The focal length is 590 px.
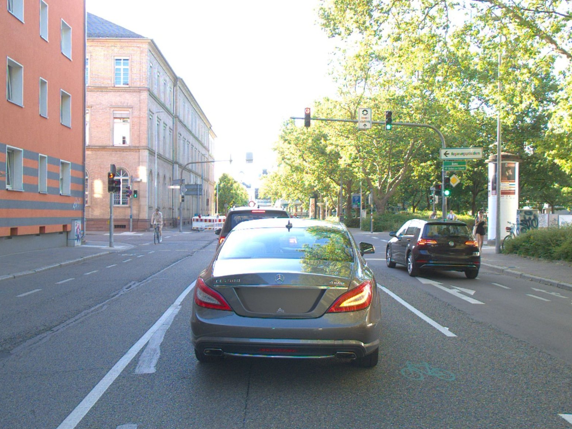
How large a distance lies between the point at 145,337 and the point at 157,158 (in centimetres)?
4197

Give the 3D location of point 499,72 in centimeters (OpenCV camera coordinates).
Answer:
(724, -459, 2019)

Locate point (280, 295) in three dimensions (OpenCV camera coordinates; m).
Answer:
(-0.05, 0.67, 5.12)

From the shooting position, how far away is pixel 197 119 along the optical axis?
2874 inches

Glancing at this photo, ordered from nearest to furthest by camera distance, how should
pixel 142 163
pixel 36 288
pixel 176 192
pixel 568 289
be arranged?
pixel 36 288, pixel 568 289, pixel 142 163, pixel 176 192

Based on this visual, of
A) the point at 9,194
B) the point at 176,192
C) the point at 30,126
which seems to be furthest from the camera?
the point at 176,192

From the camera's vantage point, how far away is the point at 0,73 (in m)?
18.6

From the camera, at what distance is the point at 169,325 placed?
8102 mm

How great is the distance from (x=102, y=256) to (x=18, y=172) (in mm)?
3958

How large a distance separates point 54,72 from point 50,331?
698 inches

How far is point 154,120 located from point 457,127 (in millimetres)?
23906

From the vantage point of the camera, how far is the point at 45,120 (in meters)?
22.4

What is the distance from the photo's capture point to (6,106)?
18910mm

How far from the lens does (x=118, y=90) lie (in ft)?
144

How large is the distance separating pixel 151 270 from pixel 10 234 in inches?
247

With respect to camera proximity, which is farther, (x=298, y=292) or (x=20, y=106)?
(x=20, y=106)

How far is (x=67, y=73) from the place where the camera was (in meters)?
24.7

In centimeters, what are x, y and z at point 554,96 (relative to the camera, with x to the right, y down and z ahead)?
(748, -314, 1665)

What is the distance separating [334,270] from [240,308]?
87 cm

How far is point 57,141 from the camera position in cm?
2364

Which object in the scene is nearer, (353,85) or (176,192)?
(353,85)

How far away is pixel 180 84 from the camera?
188ft

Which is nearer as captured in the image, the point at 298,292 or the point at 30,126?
the point at 298,292
